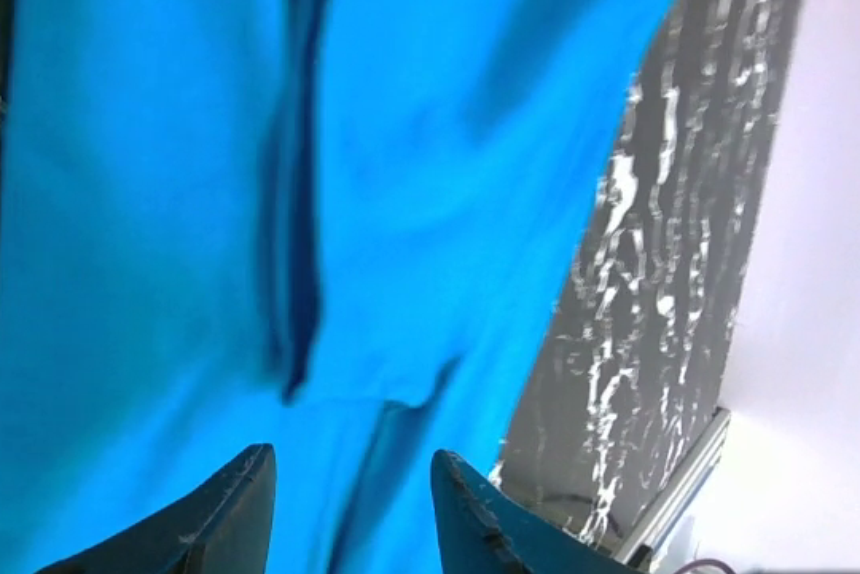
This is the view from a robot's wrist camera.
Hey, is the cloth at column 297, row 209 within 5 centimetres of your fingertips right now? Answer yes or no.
No.

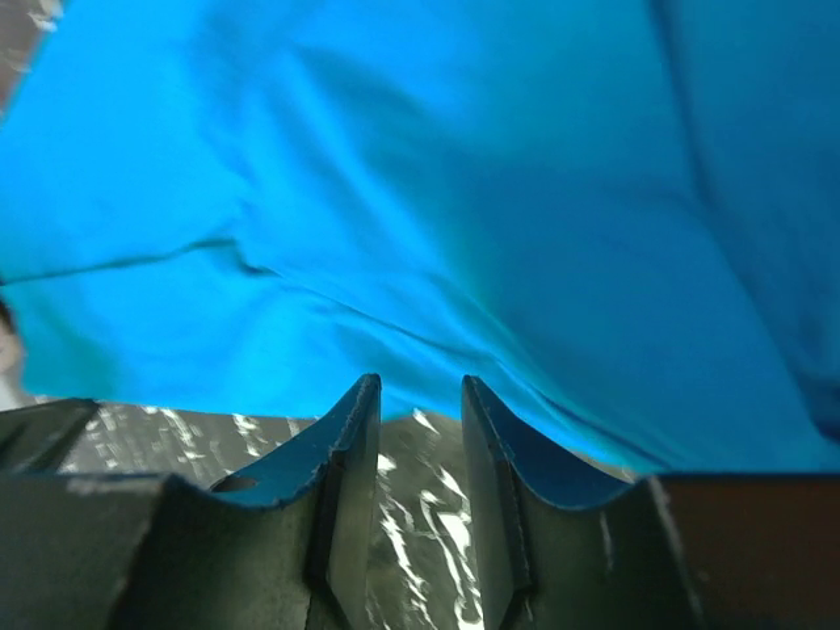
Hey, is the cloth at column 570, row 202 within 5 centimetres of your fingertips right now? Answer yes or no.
No.

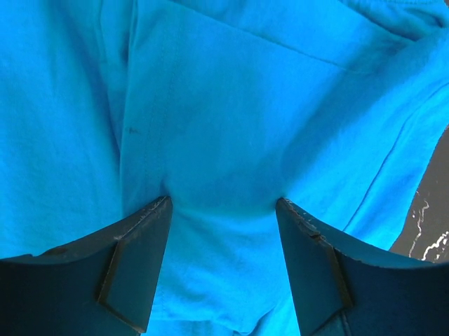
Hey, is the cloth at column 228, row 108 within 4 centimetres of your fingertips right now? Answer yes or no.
No.

